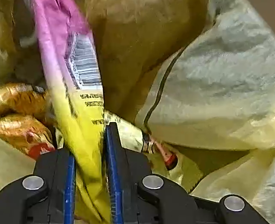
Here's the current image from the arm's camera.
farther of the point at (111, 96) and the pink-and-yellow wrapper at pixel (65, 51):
the point at (111, 96)
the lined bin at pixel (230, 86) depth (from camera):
0.12 m
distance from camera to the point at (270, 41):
0.12 m
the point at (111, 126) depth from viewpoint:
0.11 m
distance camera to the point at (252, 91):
0.12 m
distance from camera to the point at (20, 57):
0.16 m
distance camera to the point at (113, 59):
0.15 m
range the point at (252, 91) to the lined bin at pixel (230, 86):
0.01 m
